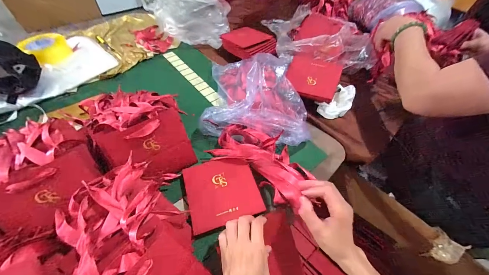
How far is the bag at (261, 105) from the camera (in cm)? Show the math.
Edge pixels: (199, 117), (306, 117)
True span ≈ 28.7 cm
Span in pixels = 306 - 199 = 107 px
Focal length ≈ 210 px
Distance from the camera = focal length * true span / span in pixels = 210 * 28.7 / 107 = 56.3 cm
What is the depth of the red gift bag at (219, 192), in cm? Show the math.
Edge pixels: (187, 203), (255, 179)
True span ≈ 14.7 cm
Span in pixels = sqrt((255 - 187)^2 + (203 - 179)^2) = 72 px
Distance from the camera = focal length * true span / span in pixels = 210 * 14.7 / 72 = 42.9 cm
